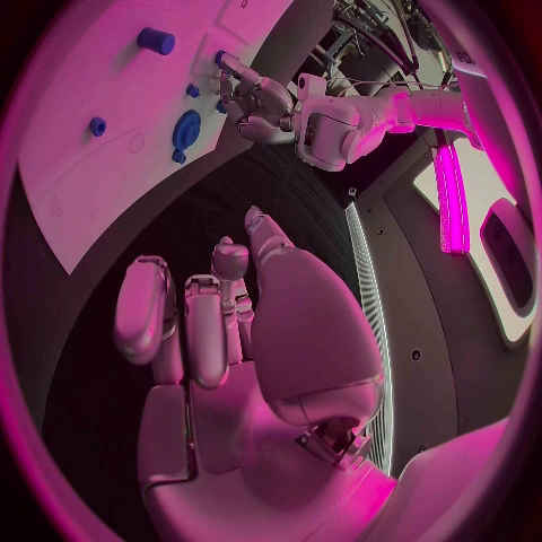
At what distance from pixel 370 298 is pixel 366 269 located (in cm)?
38.1

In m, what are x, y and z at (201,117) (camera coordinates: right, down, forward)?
(-0.125, -0.236, 0.221)

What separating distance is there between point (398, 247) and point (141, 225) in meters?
2.317

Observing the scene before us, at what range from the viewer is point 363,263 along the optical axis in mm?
1885

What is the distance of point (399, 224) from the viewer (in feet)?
5.243

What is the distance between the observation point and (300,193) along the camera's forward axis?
166.3 centimetres

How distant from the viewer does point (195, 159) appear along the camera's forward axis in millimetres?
318

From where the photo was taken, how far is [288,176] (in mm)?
1640

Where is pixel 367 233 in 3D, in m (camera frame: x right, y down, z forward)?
(1.590, -0.478, 2.060)

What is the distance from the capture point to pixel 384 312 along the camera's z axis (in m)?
1.359

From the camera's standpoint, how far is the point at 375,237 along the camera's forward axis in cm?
189.7

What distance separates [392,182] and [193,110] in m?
3.112

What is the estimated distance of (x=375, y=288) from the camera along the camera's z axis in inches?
61.87

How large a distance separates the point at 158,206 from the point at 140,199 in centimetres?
7.9

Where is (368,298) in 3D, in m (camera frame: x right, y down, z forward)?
(1.236, 0.268, 1.588)

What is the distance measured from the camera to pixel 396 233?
159.0 centimetres
